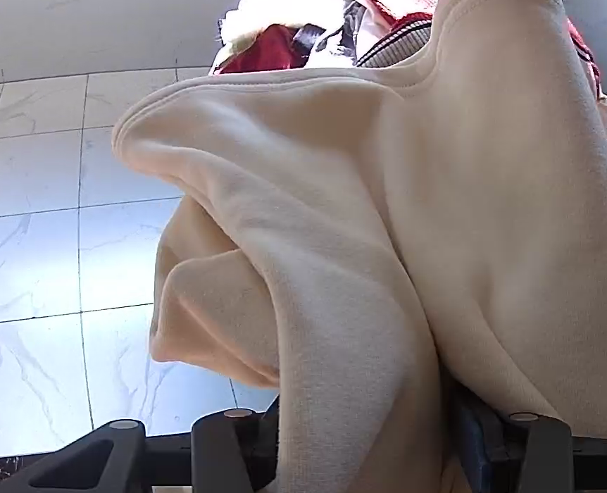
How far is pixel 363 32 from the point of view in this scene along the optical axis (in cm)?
62.1

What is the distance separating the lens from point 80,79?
1.502 meters

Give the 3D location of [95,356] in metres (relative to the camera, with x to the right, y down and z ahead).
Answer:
(-0.426, 0.215, 0.990)

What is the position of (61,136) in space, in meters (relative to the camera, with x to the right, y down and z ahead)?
(-0.684, -0.306, 1.342)

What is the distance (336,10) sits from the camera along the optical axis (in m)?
0.691

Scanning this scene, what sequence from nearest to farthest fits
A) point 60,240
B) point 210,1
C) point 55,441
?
point 55,441
point 60,240
point 210,1

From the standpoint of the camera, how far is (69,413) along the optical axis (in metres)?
0.905

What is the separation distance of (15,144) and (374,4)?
3.652 feet

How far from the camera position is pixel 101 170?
1.293m

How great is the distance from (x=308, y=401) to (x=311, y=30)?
680 millimetres

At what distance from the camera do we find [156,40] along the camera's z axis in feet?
5.010

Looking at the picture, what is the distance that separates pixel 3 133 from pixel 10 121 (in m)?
0.054

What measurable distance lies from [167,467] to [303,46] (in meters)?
0.671

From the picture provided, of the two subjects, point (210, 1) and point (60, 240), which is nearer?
point (60, 240)

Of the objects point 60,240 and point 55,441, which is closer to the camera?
point 55,441

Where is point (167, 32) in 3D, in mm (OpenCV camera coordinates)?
(-441, -665, 1522)

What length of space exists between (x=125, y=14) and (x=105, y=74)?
0.208 m

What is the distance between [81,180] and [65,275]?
29.3cm

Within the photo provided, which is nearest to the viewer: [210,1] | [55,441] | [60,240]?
[55,441]

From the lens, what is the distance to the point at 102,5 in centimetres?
137.1

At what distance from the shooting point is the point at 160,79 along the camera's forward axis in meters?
1.571

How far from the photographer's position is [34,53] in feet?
4.620
